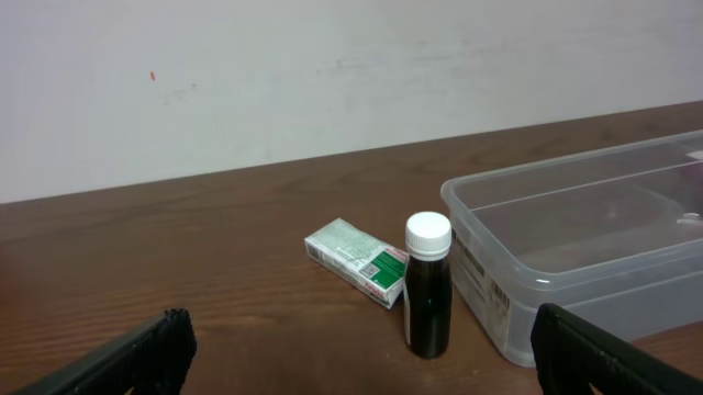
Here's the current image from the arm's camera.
Centering the tool tip on the white plastic cap @ column 428, row 228 calls for a sideways translation of 4.8 centimetres to the right.
The camera's distance to the white plastic cap @ column 428, row 228 comes out to 22.8 centimetres.
